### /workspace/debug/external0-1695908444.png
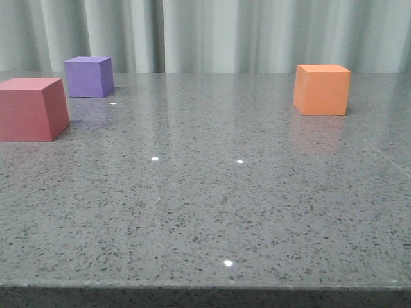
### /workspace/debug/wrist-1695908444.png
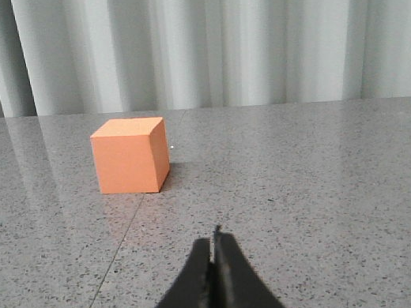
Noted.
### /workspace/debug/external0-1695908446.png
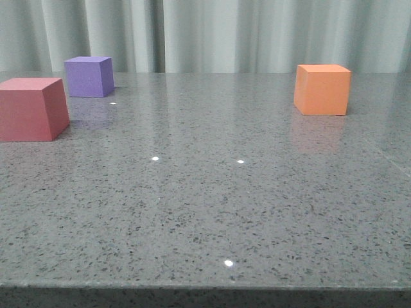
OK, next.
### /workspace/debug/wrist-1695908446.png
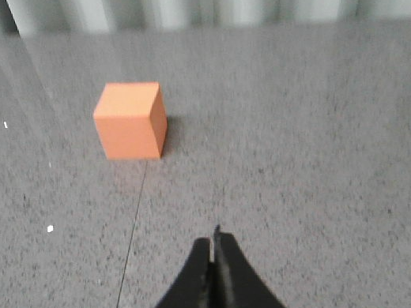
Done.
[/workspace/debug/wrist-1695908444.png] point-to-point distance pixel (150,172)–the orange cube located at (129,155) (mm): 26
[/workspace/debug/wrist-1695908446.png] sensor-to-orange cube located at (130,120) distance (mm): 397
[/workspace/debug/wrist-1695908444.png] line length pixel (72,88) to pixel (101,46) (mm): 111
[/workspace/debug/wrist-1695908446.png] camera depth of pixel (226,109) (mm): 491
